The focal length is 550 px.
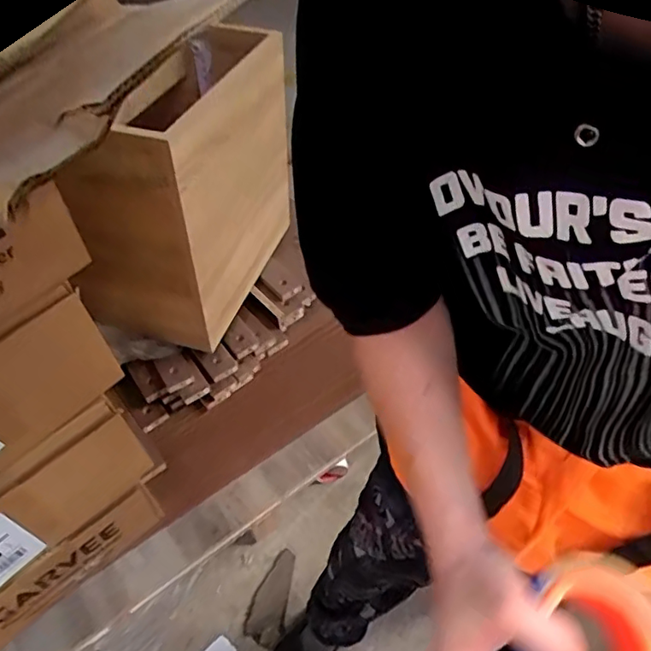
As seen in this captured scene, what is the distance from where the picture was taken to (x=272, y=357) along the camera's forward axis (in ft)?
3.337

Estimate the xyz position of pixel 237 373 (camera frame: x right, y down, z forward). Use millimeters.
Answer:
(-157, 86, 970)

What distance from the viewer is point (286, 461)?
120.7 cm

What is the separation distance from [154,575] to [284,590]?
0.274 m

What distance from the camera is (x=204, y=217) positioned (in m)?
0.811

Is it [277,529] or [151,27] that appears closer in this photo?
[151,27]

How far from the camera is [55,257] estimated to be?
0.466 metres

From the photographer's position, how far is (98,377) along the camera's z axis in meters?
0.586

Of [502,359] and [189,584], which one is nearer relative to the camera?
[502,359]

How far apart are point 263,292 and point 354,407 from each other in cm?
38.1

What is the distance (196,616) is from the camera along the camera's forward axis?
3.705 ft

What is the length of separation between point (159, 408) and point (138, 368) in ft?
0.260

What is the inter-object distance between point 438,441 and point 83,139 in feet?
0.941

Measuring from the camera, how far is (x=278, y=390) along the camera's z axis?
3.509 feet

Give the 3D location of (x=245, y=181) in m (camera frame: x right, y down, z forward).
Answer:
(-0.136, -0.245, 0.929)

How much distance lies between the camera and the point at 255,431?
110.6 centimetres

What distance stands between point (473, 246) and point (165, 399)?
746mm

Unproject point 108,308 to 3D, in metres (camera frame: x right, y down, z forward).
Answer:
(-0.368, -0.028, 0.928)

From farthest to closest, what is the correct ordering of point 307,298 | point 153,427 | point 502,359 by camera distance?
point 307,298, point 153,427, point 502,359

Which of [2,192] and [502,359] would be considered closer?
[2,192]

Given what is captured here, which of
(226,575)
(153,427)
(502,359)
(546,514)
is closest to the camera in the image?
(502,359)

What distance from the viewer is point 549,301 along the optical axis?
305 millimetres

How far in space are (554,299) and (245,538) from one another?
1071 mm
